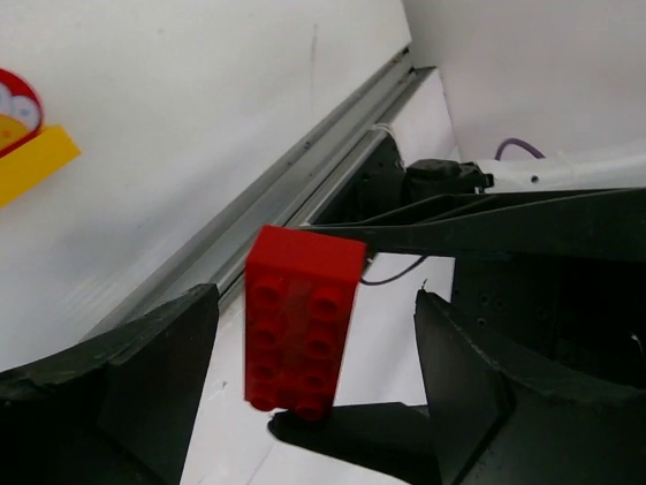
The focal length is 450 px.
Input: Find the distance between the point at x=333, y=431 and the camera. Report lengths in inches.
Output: 6
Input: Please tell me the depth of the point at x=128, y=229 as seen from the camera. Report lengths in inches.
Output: 12
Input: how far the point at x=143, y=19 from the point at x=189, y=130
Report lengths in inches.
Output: 3
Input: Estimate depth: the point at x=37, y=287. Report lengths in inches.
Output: 11
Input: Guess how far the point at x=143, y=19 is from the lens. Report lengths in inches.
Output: 12
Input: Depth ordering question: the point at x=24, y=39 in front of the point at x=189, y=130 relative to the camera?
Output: Yes.
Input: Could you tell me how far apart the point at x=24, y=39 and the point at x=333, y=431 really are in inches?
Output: 11
